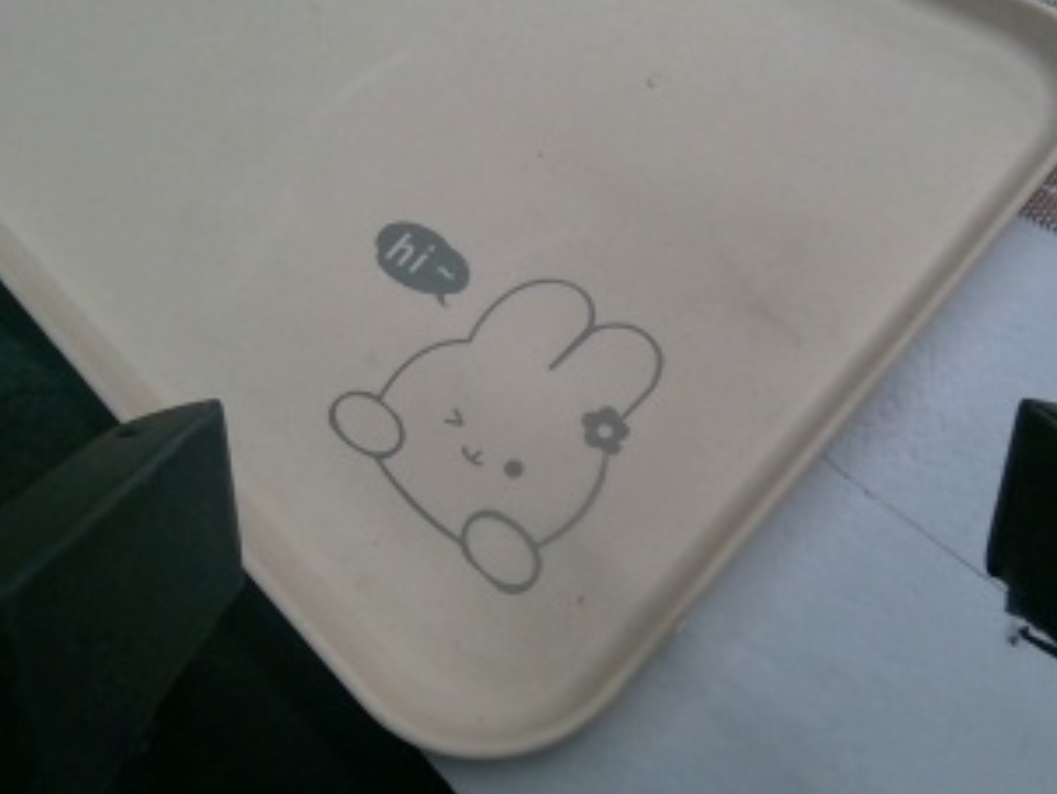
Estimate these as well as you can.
Edge to edge, the printed drawing located at (x=495, y=424) spans 6.6 cm.
